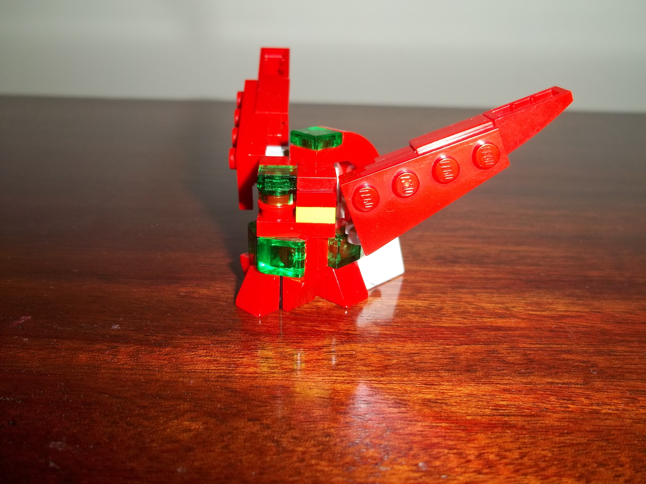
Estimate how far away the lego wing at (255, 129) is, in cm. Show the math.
Endpoints: (272, 47), (250, 209)
Physical size ≈ 4.1 cm
Apparent size = √((272 − 250)² + (209 − 47)²) = 163 px
Focal length ≈ 670 px
Depth = focal length × physical size / apparent size = 670 × 4.1 / 163 = 16.9 cm
